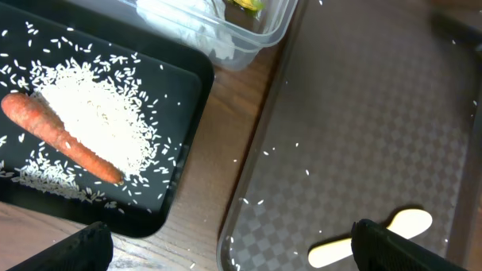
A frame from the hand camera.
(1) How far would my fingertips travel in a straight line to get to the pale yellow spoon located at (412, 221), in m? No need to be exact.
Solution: 0.32 metres
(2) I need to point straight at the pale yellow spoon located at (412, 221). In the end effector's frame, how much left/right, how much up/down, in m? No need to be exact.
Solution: 0.22 metres to the right and 0.15 metres down
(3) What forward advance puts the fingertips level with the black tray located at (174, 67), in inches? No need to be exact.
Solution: 9 inches
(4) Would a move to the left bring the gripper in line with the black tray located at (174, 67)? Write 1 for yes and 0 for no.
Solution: 1
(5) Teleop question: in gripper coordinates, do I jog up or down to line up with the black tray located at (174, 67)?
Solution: up
